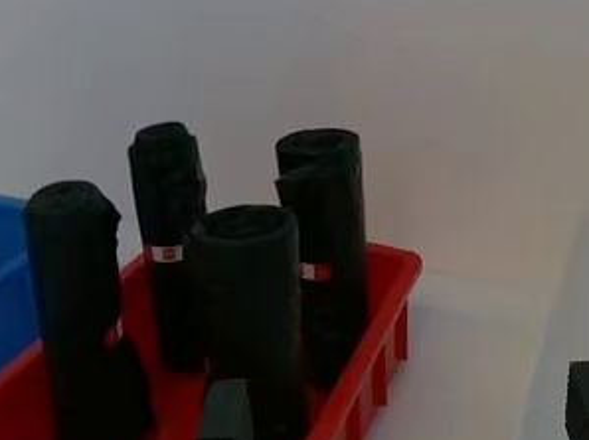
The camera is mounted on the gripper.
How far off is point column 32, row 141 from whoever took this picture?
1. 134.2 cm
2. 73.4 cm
2. 73.4 cm
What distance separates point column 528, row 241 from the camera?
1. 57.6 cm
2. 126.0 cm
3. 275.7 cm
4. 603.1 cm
1. 57.6 cm
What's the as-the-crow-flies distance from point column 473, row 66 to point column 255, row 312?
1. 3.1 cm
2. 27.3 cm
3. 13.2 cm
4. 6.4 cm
2. 27.3 cm
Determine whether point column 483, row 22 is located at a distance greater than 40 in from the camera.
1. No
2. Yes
1. No
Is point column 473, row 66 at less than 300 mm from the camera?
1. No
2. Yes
1. No
